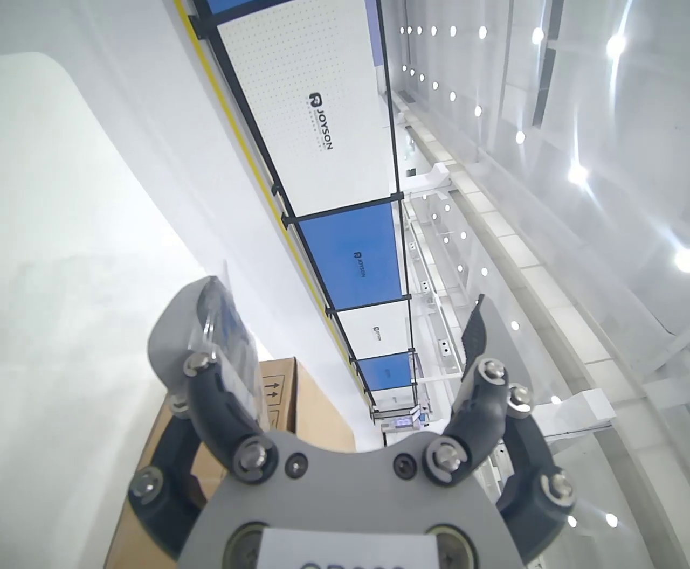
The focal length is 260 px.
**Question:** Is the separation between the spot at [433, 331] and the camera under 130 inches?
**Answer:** No.

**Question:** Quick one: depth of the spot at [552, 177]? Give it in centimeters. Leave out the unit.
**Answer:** 469.7

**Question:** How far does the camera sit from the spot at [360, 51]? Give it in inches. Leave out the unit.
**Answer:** 64.4

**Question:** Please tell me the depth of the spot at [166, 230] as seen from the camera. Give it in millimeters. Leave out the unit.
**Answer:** 347

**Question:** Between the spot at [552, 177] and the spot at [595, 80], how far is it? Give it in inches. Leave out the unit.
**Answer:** 66.0

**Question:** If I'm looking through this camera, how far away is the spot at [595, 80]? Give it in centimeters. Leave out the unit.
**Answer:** 334.9

